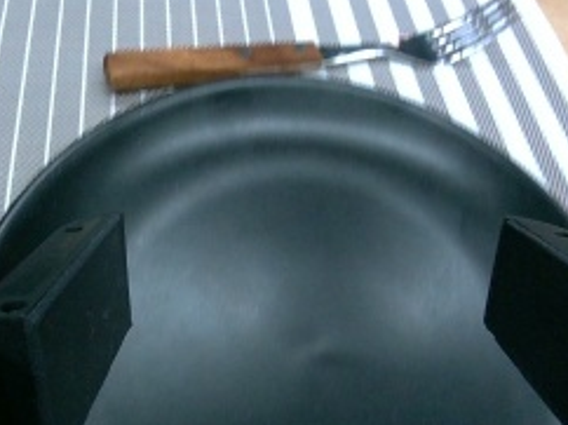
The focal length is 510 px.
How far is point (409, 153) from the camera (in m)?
0.21
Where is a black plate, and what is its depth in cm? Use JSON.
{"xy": [315, 388], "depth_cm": 16.5}
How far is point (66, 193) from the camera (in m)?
0.17
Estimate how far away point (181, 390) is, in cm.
15.9
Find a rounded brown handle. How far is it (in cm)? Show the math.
Position in the image: (177, 66)
Endpoints: (106, 71), (320, 62)
Size in pixels = √((320 − 106)² + (71 − 62)²) = 214 px
Actual size ≈ 9.6 cm
Depth = focal length × actual size / size in pixels = 510 × 9.6 / 214 = 22.9 cm
